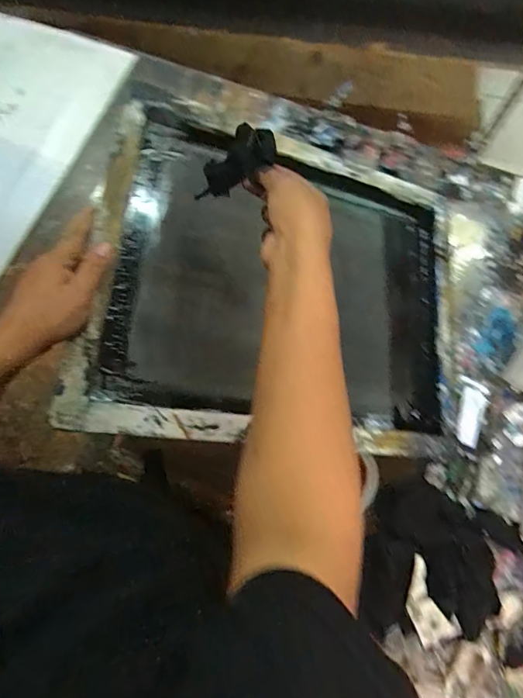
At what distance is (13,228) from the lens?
0.766m

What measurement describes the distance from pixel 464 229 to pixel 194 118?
0.486 m

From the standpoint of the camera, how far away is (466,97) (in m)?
1.735

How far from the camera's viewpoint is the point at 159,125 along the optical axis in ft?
1.762

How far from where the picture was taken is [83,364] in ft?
1.475

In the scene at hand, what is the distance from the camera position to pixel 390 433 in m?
0.574

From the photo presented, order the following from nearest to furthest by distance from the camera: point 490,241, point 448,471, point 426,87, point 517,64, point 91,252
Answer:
point 91,252 < point 448,471 < point 490,241 < point 517,64 < point 426,87

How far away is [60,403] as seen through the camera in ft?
1.442

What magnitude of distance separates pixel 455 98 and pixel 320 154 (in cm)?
156.2

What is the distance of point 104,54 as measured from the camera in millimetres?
848

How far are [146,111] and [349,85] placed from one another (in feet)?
5.174

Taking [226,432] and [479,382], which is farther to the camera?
[479,382]

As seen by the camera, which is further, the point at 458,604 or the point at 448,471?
the point at 448,471

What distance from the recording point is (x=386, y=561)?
577mm

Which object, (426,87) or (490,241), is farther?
(426,87)

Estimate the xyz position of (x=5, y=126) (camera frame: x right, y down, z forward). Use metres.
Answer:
(-0.458, -0.402, 0.798)

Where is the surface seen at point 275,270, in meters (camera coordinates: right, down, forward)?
(0.012, -0.067, 0.373)

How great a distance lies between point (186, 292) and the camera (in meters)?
0.533

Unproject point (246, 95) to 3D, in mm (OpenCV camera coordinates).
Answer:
(-28, -479, 803)

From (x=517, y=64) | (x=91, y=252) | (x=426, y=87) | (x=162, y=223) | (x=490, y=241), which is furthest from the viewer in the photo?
(x=426, y=87)

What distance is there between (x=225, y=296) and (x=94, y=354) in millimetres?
163

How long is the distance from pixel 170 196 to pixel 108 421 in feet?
0.921

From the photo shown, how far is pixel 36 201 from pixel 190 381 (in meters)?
0.502
